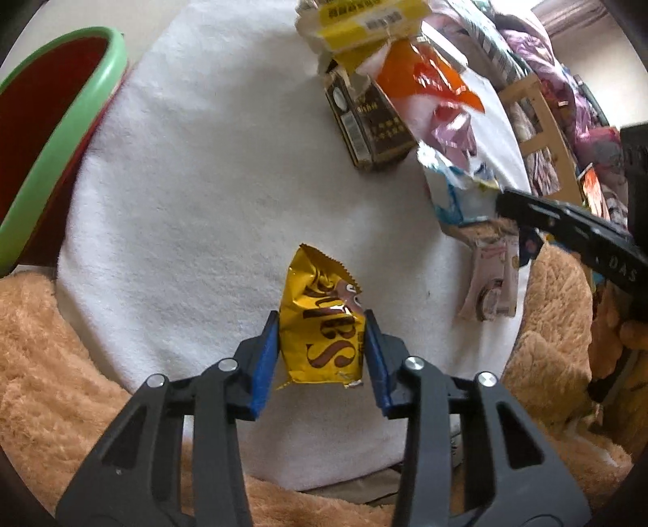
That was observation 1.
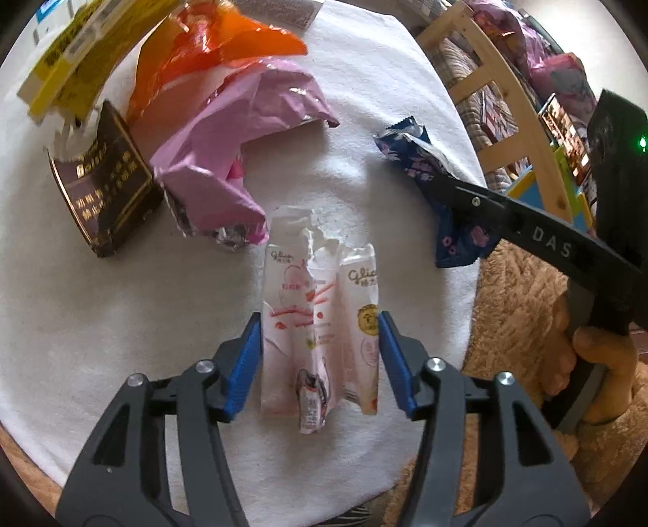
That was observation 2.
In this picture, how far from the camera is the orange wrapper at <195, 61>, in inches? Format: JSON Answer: {"value_in": 3.0}
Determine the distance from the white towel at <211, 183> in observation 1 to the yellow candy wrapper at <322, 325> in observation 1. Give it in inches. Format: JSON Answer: {"value_in": 3.9}
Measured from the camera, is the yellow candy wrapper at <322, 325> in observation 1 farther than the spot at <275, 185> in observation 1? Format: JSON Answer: {"value": false}
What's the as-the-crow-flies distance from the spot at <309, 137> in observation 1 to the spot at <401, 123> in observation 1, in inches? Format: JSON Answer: {"value_in": 2.7}
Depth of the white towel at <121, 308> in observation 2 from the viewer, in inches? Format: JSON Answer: {"value_in": 3.6}
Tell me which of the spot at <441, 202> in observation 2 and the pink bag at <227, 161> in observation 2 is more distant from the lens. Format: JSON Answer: {"value": "spot at <441, 202> in observation 2"}
